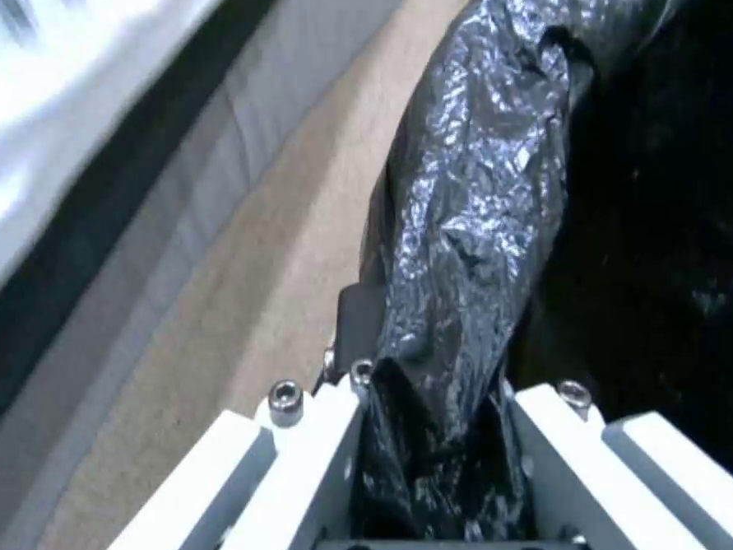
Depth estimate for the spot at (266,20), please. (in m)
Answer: About 0.520 m from the camera.
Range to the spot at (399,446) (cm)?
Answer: 9.4 cm.
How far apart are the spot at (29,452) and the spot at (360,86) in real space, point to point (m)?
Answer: Best guess: 0.591 m.
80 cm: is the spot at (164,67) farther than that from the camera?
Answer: No.
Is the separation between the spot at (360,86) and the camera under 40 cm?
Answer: No.
